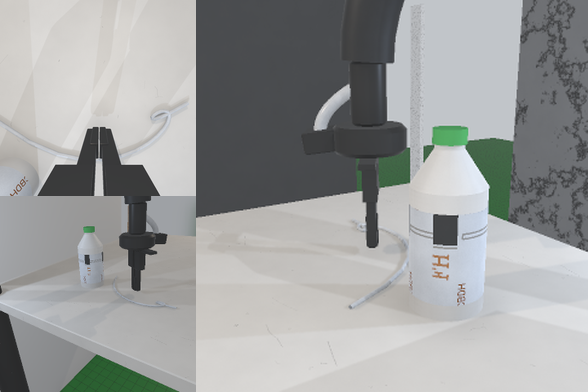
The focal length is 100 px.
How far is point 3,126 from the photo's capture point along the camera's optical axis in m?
0.121

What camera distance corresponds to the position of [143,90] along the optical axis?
0.122 metres

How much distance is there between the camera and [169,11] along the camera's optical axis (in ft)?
0.372

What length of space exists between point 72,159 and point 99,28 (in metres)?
0.171

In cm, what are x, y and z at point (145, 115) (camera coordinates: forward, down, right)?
(12.5, 2.4, 6.3)

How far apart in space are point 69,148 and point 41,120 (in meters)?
0.052

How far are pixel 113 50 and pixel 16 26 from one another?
0.382 feet

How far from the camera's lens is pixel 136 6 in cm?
11.3

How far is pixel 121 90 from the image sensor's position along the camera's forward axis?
122mm

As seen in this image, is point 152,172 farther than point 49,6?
Yes

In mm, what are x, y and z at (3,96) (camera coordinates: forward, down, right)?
(122, -2, -119)

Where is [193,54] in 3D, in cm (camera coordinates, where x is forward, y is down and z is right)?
(11.8, -5.3, 11.8)

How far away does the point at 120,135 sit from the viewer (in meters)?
0.128

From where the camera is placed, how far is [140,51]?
0.118 meters

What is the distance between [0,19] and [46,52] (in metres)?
0.062

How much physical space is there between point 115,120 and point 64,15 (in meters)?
0.140

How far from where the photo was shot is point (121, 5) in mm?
113

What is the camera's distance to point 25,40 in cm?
11.6

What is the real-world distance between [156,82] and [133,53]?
4.5 centimetres
